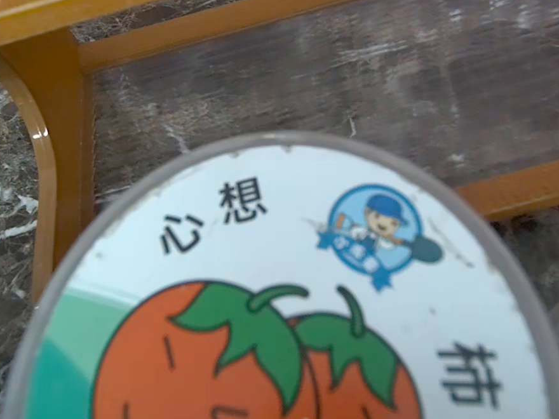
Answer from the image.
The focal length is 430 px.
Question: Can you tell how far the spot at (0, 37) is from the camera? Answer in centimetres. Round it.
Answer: 12

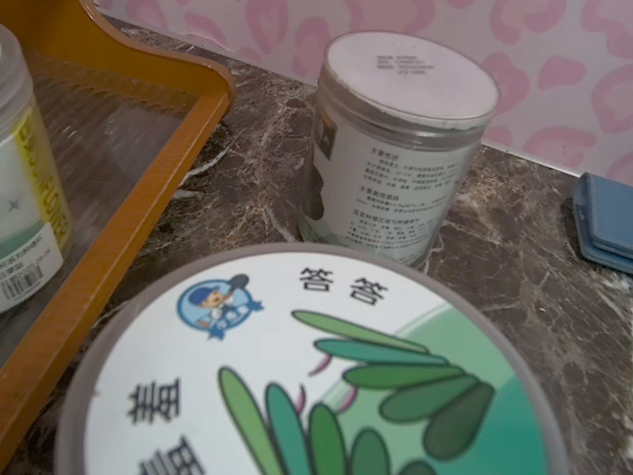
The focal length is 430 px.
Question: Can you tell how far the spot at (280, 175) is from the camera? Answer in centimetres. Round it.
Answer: 29

